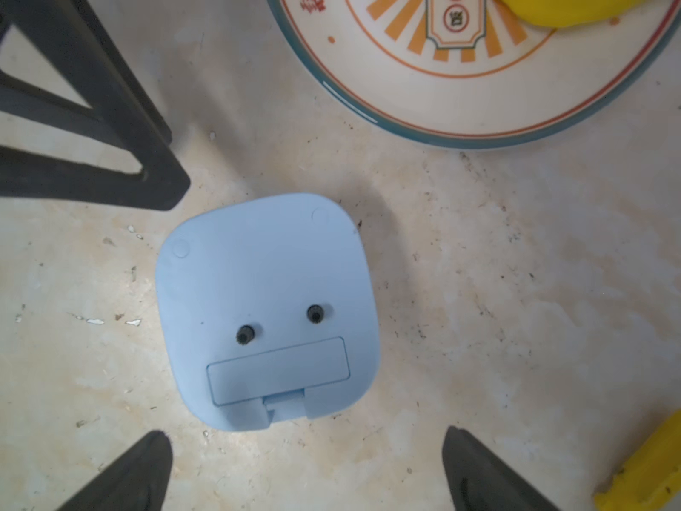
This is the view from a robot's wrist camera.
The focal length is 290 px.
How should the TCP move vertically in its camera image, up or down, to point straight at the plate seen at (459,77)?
up
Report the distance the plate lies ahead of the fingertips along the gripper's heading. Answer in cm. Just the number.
10.2
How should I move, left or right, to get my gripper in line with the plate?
right
